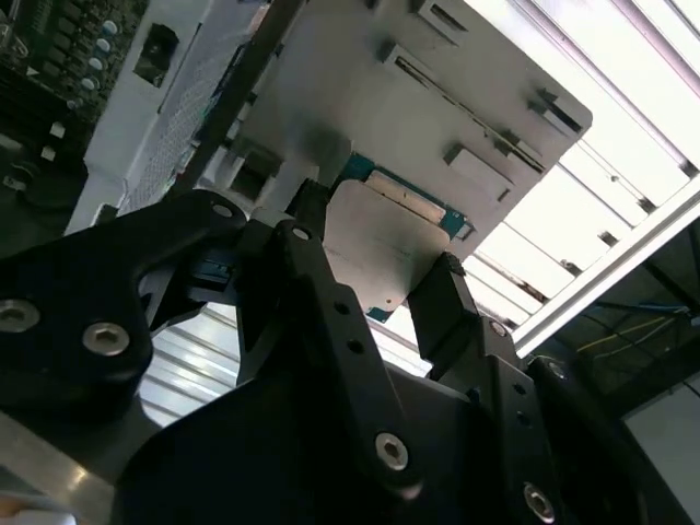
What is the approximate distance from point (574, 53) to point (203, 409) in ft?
1.124

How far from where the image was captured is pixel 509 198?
35.0cm

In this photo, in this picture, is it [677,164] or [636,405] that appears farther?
[636,405]

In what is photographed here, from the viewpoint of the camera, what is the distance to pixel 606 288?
0.408 meters

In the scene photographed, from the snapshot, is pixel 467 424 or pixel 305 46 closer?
pixel 467 424

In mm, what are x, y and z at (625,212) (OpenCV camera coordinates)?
(238, -40, 369)

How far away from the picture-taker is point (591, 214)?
36.9cm

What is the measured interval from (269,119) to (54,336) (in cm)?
28.1

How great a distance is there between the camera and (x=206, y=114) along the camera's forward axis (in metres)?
0.290

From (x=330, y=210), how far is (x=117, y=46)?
0.764ft

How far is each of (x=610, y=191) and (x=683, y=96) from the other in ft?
0.269

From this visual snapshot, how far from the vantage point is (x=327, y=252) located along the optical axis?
0.485 feet

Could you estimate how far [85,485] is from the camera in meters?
0.055

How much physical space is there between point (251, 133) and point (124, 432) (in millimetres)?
289

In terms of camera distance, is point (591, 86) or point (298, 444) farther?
point (591, 86)

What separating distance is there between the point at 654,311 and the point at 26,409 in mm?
1710

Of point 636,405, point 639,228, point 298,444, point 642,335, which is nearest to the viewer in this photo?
point 298,444

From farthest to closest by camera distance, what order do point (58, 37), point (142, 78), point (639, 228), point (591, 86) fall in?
point (639, 228), point (591, 86), point (58, 37), point (142, 78)

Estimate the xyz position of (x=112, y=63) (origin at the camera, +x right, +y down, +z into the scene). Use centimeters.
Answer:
(-15.6, -12.9, 28.3)

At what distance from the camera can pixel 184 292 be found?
10.3 centimetres

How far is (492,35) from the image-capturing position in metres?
0.290

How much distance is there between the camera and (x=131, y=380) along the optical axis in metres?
0.062

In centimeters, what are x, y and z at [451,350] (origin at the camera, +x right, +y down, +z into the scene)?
(3.0, 2.7, 12.6)
